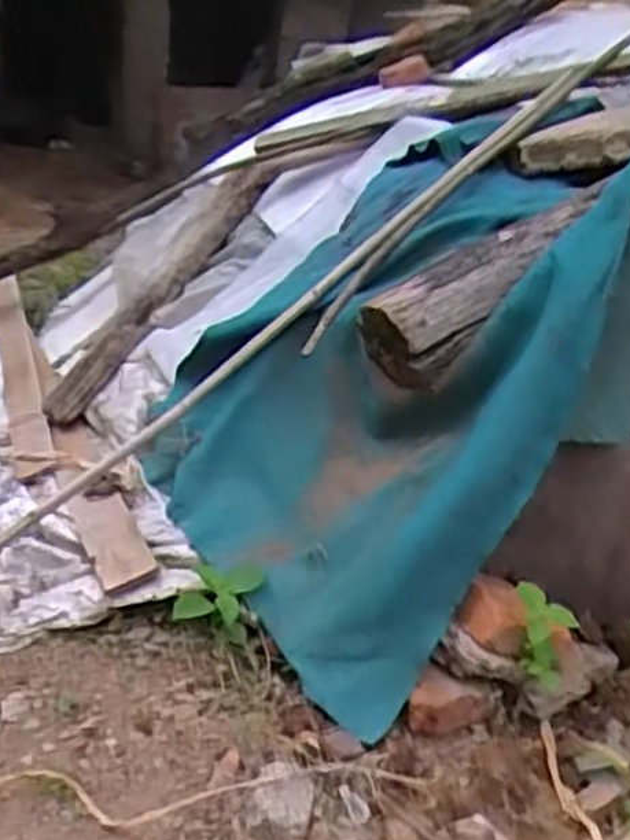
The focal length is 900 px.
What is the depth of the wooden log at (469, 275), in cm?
121.0
